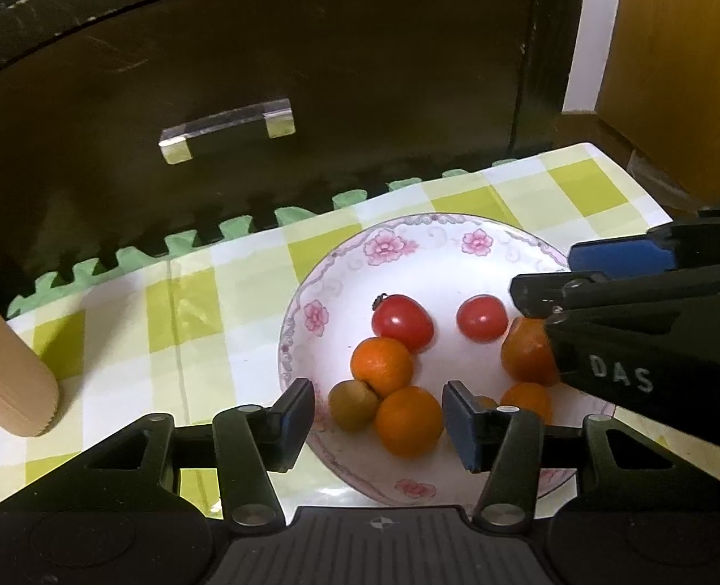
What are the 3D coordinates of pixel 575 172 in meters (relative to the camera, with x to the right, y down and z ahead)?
(0.189, -0.106, 0.328)

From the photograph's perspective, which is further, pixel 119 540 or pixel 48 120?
pixel 48 120

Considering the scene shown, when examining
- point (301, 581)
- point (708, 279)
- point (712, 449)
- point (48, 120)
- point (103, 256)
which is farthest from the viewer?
point (103, 256)

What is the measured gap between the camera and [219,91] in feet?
0.81

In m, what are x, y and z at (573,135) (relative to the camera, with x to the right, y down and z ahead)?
(0.482, -0.359, 0.829)

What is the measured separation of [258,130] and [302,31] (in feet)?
0.23

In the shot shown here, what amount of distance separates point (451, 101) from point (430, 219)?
0.345 ft

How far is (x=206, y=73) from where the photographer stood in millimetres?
234

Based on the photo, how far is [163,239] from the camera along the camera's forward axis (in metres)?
0.32

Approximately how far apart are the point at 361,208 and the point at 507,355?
0.543 ft

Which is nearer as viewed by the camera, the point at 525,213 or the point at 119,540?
the point at 119,540

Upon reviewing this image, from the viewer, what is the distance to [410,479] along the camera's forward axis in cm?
18.8

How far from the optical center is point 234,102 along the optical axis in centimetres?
25.5

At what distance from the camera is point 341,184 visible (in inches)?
12.90

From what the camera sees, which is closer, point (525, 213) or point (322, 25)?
point (322, 25)

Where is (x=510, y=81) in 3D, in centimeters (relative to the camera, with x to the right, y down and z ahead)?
(11.7, -16.7, 28.9)

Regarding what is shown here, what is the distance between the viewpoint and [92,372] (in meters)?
0.25

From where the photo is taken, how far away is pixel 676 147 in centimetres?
59.5

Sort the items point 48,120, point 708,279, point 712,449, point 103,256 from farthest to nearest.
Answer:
point 103,256 > point 48,120 > point 712,449 > point 708,279

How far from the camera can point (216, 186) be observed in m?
0.30

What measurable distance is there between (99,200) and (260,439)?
0.27 metres

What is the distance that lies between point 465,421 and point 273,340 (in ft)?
0.56

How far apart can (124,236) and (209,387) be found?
0.513ft
